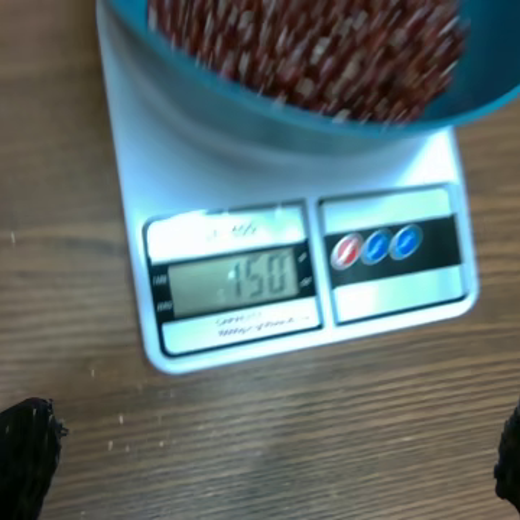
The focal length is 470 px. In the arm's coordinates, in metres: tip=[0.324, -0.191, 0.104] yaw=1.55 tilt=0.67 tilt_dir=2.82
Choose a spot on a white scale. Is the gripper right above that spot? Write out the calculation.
White scale: pixel (304, 252)
Going straight down, the gripper lands at: (224, 384)
Offset right in the image ≈ 0.030 m
Offset up in the image ≈ 0.056 m
Image right, in the arm's axes = (cos(yaw), sin(yaw)) = (cos(1.55), sin(1.55)) = (0.021, 1.000)
Image up, in the arm's axes = (-sin(yaw), cos(yaw)) = (-1.000, 0.021)
Move = offset right × image right + offset up × image up = 0.030 × (0.021, 1.000) + 0.056 × (-1.000, 0.021) = (-0.055, 0.031) m
New position = tip + move = (0.324, -0.191) + (-0.055, 0.031) = (0.269, -0.160) m
Length of the move = √((-0.055)² + 0.031²) = 0.063 m
Lined up (within 0.02 m)? 0.063 ≥ 0.02, so no
